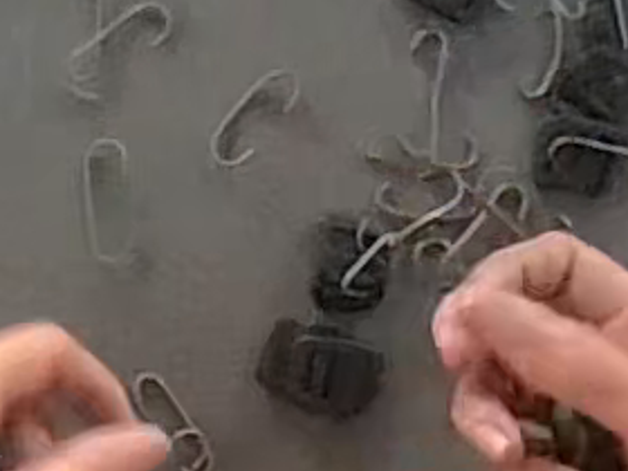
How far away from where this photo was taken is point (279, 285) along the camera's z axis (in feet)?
1.406

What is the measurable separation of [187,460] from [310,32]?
0.500 feet

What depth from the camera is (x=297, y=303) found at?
0.430 metres

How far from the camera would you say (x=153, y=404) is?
42.1cm

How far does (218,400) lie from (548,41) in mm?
170

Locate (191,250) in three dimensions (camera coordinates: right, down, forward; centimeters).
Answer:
(-4.2, 0.5, 42.3)

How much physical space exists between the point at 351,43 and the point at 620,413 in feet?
0.555

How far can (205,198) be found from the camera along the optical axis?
0.424m

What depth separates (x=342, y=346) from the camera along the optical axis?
0.432m

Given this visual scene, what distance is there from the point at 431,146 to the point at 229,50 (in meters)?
0.078

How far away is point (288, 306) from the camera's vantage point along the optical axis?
16.90 inches

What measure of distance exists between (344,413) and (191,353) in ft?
0.185

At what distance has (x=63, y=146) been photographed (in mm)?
413

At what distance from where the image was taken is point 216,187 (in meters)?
0.425

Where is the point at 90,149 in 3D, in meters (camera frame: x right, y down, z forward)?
(-0.075, -0.029, 0.415)

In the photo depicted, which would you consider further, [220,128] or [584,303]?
[220,128]

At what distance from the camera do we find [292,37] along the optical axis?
430 mm

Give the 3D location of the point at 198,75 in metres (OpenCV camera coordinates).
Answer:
(-0.039, -0.055, 0.423)

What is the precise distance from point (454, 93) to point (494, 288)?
122 millimetres
